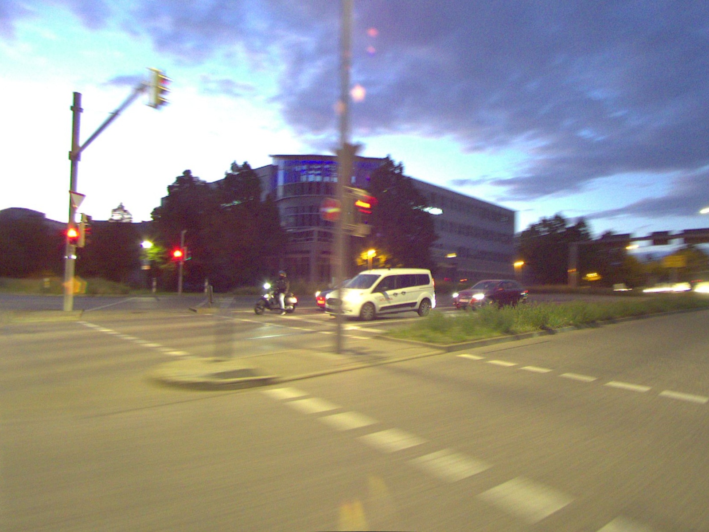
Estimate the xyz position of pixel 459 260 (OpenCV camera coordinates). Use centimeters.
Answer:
(1474, -72, 6092)

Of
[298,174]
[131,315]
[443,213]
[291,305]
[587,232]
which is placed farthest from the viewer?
[587,232]

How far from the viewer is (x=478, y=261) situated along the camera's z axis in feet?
213

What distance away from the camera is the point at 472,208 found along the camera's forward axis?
243 feet

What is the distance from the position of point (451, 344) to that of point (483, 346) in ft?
3.59

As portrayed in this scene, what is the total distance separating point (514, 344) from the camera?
1011cm

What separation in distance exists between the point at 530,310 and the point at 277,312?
949 centimetres

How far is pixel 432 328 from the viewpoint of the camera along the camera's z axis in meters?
10.7

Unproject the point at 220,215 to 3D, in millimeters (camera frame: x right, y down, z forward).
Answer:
(-12265, -4416, 40268)

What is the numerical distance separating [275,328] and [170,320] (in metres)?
4.22

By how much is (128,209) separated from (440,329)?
5720 cm

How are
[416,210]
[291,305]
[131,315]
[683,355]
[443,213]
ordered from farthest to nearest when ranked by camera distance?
[443,213] > [416,210] > [291,305] > [131,315] > [683,355]

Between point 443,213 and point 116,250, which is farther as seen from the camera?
point 443,213

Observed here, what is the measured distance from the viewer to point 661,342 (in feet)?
34.6

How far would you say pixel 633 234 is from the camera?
53.4 metres

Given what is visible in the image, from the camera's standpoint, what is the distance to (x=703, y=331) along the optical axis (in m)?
13.0

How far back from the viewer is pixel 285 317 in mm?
15522

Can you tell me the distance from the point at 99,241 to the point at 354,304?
168ft

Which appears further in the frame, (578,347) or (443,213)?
(443,213)

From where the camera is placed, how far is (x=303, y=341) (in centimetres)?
1004

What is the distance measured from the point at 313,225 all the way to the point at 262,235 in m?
13.1

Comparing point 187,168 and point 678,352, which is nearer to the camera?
point 678,352

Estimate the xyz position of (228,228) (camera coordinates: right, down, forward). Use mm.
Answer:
(-11434, -3329, 40087)
